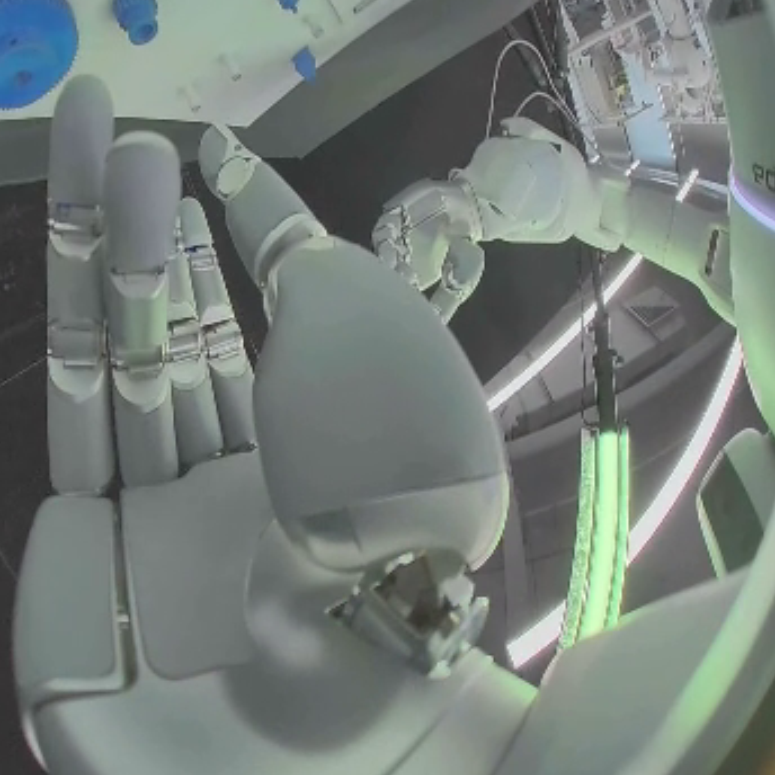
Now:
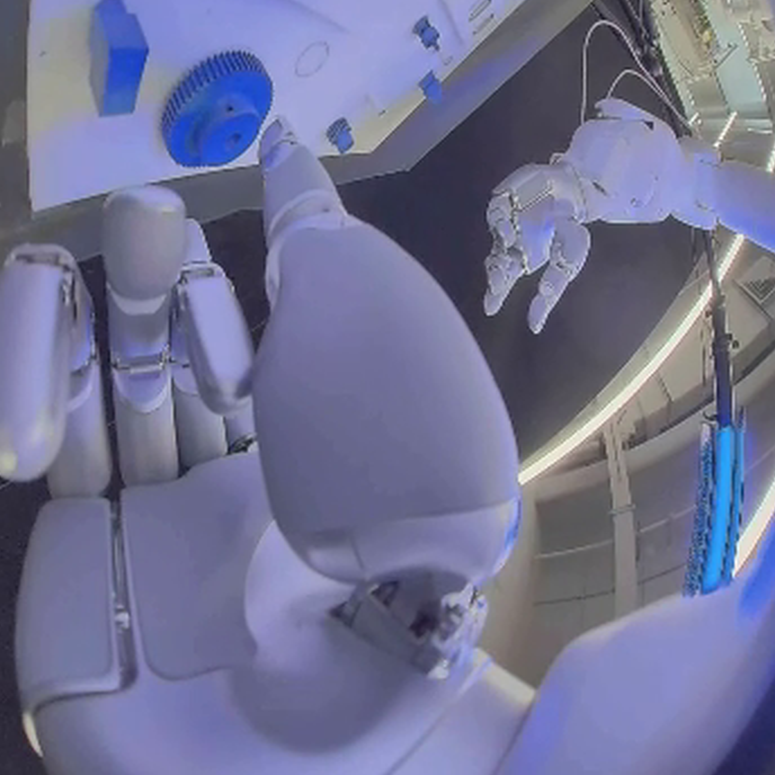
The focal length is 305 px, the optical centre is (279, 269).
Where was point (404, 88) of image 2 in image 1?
[265, 56]
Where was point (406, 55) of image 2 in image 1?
[265, 16]
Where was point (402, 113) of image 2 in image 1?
[274, 89]
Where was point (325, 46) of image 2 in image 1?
out of view
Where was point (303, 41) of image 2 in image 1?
out of view
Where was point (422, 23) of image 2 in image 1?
out of view
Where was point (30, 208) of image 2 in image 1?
out of view
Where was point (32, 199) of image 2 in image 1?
out of view
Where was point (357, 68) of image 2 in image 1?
[198, 20]
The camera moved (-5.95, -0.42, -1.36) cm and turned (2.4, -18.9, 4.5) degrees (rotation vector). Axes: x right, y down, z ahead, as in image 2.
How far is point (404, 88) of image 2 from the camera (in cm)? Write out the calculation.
Match in image 1: (265, 56)
Lens distortion: too large to triangulate
Depth ≈ 27.3 cm
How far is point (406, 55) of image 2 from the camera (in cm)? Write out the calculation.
Match in image 1: (265, 16)
Lens distortion: too large to triangulate
Depth ≈ 21.6 cm
